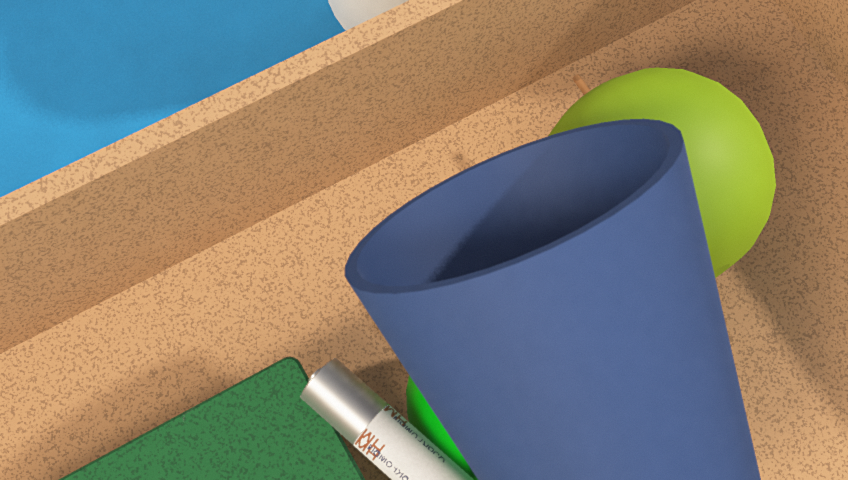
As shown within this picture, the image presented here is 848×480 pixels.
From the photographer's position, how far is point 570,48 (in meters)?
0.405

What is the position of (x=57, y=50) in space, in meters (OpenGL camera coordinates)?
(-0.127, 0.066, -0.423)

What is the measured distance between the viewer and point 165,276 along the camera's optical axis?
1.270 feet

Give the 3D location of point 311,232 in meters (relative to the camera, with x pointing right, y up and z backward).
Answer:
(-0.036, 0.002, -0.393)

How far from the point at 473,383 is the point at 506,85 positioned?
0.177m

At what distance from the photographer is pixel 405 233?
0.966 feet

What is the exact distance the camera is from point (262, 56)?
0.421m

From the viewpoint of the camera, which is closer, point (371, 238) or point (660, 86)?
point (371, 238)

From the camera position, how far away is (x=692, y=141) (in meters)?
0.327

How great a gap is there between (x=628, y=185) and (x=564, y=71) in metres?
0.133

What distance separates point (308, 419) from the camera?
331 mm

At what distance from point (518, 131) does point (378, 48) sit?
0.268 feet

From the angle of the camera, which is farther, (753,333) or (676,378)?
(753,333)

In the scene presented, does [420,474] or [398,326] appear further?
[420,474]

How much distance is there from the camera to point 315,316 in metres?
0.382

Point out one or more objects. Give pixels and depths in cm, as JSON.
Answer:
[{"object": "battery", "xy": [376, 427], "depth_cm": 31.7}]

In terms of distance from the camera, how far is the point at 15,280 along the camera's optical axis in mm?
344

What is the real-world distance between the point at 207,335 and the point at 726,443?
0.583 ft
